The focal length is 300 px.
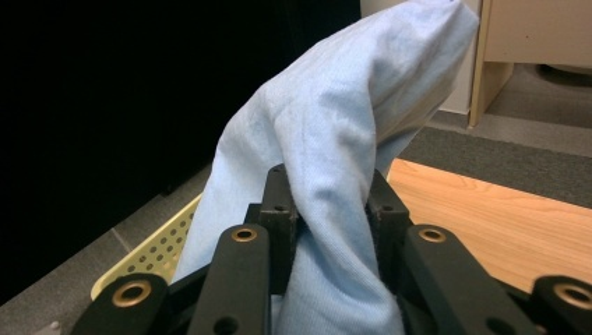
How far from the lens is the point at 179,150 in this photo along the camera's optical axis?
146.8 cm

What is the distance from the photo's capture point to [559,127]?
1.314 m

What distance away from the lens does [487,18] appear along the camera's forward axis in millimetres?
1165

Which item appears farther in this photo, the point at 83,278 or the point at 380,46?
the point at 83,278

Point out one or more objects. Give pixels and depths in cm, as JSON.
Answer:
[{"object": "basket", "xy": [150, 257], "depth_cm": 36.0}, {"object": "blue cloth", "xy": [335, 152], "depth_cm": 7.8}]

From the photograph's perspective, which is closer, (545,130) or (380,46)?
(380,46)

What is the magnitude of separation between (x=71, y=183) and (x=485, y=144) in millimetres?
1739

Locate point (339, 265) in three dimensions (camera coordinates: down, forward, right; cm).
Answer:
(2.3, 7.0, 1.0)

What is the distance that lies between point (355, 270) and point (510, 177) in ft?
4.473

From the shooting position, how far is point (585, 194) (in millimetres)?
1029

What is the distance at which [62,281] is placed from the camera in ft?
4.219

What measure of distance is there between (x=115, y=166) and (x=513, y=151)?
1.682 metres

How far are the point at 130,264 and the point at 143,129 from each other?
3.641 feet

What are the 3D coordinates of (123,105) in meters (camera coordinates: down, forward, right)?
(-0.249, 1.216, -0.692)

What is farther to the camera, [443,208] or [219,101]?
[219,101]

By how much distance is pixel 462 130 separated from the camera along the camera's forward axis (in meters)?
1.455

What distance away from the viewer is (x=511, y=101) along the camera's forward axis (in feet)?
5.070

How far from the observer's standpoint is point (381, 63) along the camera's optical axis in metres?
0.083
